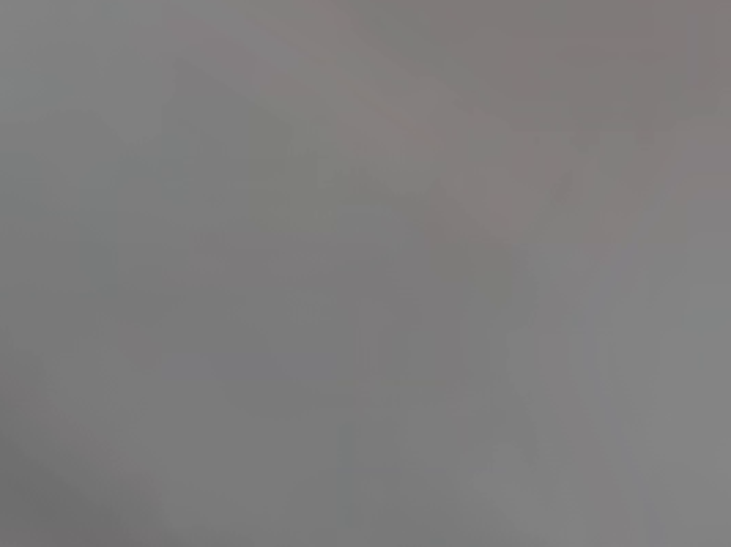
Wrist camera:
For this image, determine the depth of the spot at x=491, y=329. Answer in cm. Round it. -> 24 cm
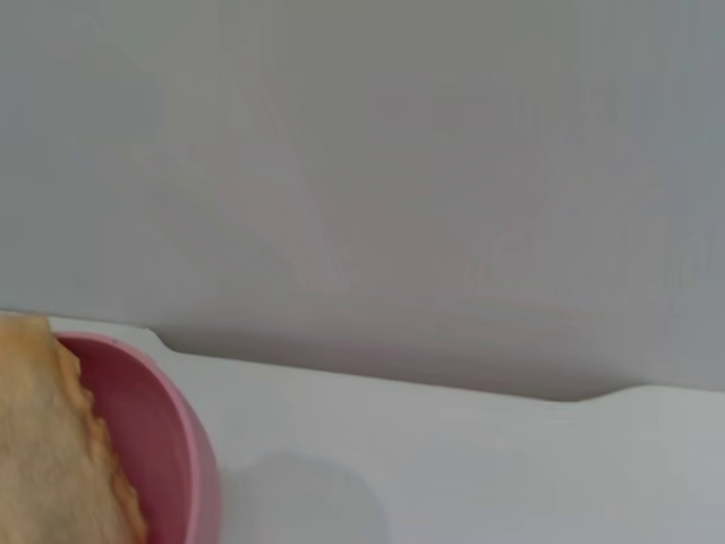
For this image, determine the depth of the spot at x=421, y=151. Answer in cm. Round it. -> 36 cm
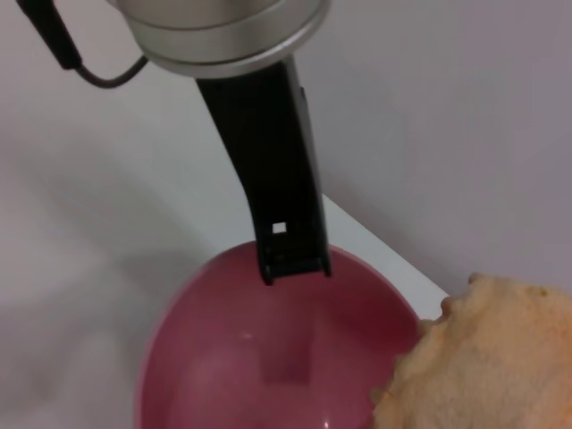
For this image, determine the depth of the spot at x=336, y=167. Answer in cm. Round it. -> 50 cm
